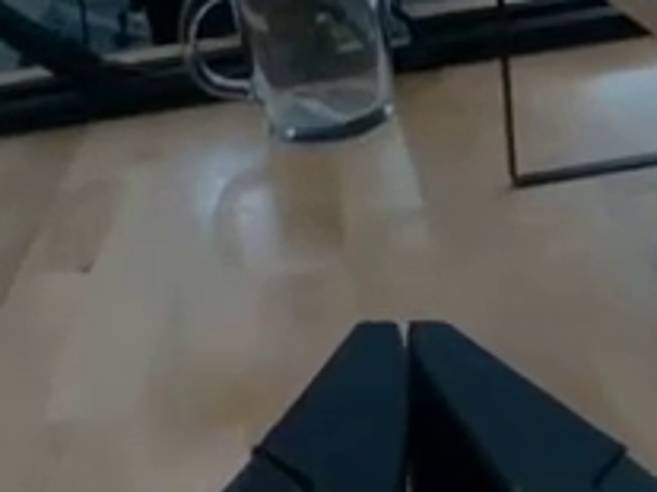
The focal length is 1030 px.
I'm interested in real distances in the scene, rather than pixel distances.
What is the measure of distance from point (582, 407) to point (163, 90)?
0.463m

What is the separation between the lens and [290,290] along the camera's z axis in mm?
486

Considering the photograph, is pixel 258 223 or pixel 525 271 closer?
pixel 525 271

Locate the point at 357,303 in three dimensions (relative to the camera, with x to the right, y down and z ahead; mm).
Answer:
(12, 25, 464)

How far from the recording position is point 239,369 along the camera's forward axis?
0.431 metres

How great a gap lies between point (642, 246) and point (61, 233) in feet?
1.021

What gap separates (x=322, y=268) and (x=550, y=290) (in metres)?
0.111

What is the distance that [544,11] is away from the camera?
0.788 metres

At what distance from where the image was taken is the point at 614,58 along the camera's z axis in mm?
707

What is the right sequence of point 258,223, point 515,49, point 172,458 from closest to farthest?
point 172,458
point 258,223
point 515,49

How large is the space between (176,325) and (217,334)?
0.023m

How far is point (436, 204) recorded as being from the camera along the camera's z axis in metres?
0.544

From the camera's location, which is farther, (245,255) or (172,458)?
(245,255)

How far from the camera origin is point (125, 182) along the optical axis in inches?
24.95

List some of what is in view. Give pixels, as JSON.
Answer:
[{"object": "clear glass cup", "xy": [312, 33]}]

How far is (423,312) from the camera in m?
0.450

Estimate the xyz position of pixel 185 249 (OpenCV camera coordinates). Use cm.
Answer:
(-7.5, 0.1, 54.1)

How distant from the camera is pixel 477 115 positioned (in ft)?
2.120
